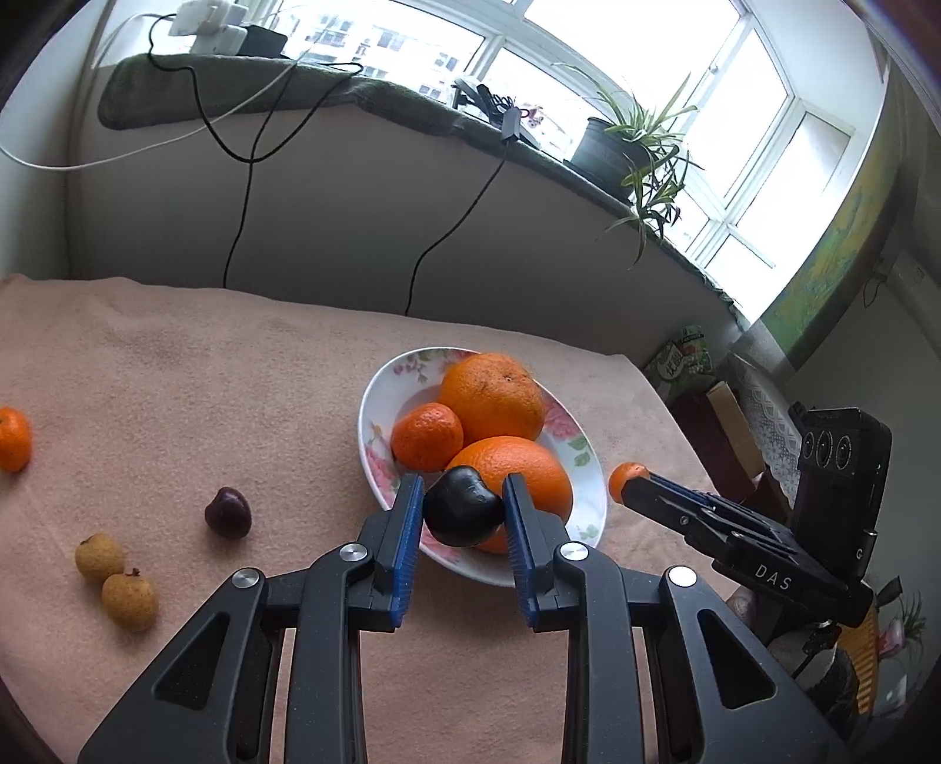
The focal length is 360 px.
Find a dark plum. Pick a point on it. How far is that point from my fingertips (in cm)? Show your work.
Where the fingertips would meet: pixel (462, 485), depth ~ 13.1 cm
Dark plum: pixel (461, 513), depth ~ 10.9 cm
Ahead = object depth - fingertip depth = 10.9 - 13.1 = -2.2 cm
Right of the fingertips ~ 0.0 cm
Down from the fingertips ~ 0.4 cm
Distance = sqrt(ahead**2 + right**2 + down**2) = sqrt((-2.2)**2 + 0.0**2 + 0.4**2) = 2.2 cm
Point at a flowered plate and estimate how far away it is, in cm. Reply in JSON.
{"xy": [376, 405], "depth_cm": 20.8}
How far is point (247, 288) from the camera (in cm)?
36.7
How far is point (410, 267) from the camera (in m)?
0.435
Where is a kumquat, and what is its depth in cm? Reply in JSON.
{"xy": [624, 477], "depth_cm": 17.8}
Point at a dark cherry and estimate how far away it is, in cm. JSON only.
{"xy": [229, 512], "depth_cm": 13.3}
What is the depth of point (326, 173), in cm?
31.0
